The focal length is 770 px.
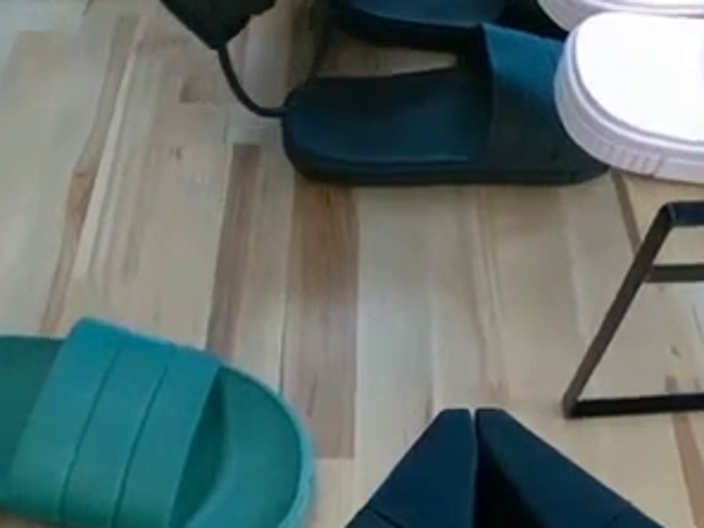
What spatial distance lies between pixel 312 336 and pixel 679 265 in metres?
0.22

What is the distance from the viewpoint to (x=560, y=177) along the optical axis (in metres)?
0.51

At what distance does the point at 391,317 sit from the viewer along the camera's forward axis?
0.46 metres

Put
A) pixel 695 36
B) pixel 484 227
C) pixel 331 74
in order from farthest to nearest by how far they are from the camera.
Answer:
pixel 331 74, pixel 484 227, pixel 695 36

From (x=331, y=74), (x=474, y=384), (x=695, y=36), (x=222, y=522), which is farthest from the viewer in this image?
(x=331, y=74)

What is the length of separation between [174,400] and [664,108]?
0.853ft

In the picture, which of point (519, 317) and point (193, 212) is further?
point (193, 212)

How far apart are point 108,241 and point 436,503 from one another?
0.46 metres

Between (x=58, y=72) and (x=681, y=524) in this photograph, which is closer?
(x=681, y=524)

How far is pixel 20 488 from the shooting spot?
1.155 ft

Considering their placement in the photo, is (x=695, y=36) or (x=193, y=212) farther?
(x=193, y=212)

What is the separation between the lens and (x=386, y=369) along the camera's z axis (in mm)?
441

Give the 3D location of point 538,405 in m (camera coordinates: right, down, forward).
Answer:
(0.105, 0.080, 0.425)

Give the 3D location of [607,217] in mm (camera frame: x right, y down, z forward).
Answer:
(169, -30, 500)

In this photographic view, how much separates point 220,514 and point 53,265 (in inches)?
8.05

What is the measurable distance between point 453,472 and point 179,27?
1.941ft

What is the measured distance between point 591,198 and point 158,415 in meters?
0.31

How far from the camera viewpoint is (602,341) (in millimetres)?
354

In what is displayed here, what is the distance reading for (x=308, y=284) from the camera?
47.6 cm

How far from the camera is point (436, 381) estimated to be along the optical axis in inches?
17.15

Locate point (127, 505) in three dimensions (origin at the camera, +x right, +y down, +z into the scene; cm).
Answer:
(-10.1, 11.0, 35.2)

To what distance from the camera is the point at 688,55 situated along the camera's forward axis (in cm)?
33.1

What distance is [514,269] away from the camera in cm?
47.8
